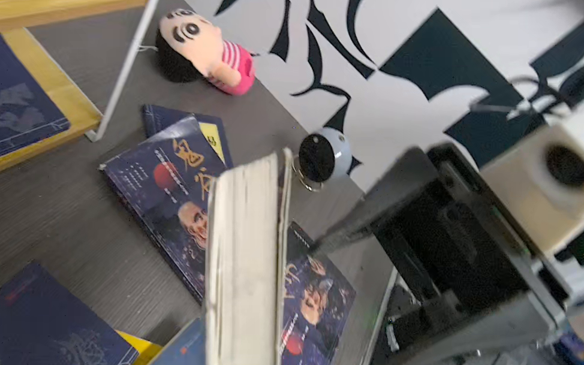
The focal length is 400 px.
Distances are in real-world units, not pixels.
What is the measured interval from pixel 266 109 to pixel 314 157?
0.155 meters

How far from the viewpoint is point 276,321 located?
81 mm

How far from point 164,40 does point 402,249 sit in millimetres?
503

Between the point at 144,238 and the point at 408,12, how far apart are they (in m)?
0.577

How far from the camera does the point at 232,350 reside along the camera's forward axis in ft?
0.258

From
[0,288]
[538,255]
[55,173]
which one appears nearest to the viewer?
[538,255]

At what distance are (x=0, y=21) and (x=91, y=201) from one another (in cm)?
23.4

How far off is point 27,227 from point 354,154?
25.85 inches

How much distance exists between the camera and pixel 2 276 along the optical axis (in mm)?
339

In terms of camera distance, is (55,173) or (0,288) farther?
(55,173)

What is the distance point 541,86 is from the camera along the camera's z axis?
724 mm

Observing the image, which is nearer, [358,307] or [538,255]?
[538,255]

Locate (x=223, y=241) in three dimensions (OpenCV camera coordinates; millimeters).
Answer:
(-15, 12, 84)

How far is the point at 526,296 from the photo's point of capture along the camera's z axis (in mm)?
200

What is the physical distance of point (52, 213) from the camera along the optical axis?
0.402 m

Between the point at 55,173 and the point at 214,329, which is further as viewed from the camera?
the point at 55,173

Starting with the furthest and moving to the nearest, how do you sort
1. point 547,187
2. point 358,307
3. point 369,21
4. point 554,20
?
1. point 369,21
2. point 554,20
3. point 358,307
4. point 547,187

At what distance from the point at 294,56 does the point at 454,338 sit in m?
0.727

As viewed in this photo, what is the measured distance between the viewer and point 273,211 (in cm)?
8.7

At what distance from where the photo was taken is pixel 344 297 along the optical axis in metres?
0.611

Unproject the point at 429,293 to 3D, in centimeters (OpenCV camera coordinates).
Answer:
(8.0, 6.3, 25.3)

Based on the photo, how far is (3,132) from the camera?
0.354m

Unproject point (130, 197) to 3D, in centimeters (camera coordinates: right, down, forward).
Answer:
(-19.2, 1.6, 45.3)
